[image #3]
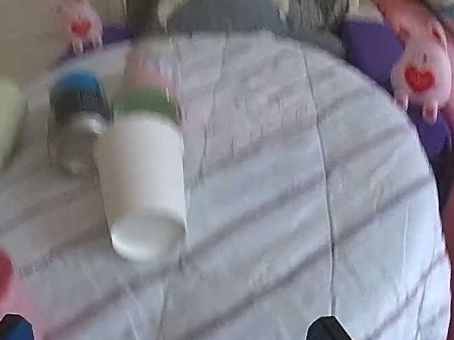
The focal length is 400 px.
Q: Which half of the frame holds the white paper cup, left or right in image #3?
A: left
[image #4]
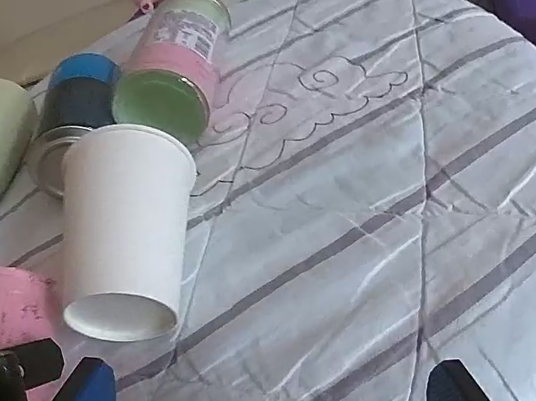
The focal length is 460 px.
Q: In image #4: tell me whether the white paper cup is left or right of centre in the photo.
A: left
